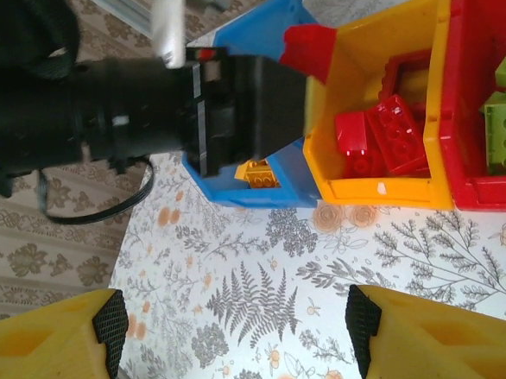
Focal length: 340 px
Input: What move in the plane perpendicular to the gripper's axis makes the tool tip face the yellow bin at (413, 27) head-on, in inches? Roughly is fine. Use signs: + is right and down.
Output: [7, -3]
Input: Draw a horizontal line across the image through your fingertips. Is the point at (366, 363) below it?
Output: yes
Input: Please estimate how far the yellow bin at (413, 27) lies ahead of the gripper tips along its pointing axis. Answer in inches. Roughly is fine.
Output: 11
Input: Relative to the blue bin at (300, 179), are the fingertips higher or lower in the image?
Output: lower
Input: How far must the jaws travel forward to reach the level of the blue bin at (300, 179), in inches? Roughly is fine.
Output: 10
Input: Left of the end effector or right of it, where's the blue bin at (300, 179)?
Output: right
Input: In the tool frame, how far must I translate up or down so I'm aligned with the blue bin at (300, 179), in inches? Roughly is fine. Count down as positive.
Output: 3
